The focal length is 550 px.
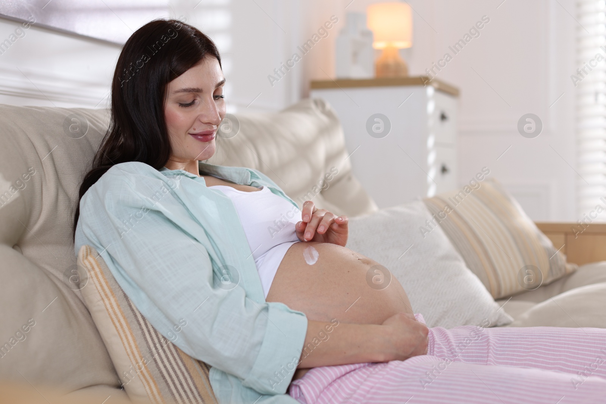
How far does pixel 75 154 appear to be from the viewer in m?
1.03

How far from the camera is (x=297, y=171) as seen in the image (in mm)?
1766

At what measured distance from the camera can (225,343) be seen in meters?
0.82

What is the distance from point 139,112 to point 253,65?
1.38 meters

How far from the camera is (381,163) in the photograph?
101 inches

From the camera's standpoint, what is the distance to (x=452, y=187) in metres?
2.93

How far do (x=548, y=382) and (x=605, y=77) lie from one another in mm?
2943

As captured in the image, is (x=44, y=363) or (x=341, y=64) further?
(x=341, y=64)

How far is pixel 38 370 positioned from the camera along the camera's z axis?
2.60 ft

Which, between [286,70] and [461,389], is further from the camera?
[286,70]

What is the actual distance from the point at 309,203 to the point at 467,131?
255 cm

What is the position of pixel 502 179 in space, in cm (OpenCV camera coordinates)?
(122, -14, 336)

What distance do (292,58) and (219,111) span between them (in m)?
1.64

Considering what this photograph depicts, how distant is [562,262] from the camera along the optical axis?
1.81 meters

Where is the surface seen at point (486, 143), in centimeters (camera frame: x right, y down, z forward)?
(113, -36, 338)

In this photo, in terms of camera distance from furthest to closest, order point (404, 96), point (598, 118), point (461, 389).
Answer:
1. point (598, 118)
2. point (404, 96)
3. point (461, 389)

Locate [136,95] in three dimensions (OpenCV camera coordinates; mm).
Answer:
(-322, -205, 1066)

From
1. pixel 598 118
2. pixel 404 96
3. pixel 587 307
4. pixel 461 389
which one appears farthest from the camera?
pixel 598 118

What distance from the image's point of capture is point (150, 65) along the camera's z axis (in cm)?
106

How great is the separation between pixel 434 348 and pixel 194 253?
0.47 meters

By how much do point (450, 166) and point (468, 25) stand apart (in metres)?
1.02

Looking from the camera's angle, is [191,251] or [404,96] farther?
[404,96]

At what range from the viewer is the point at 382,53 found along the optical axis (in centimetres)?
300
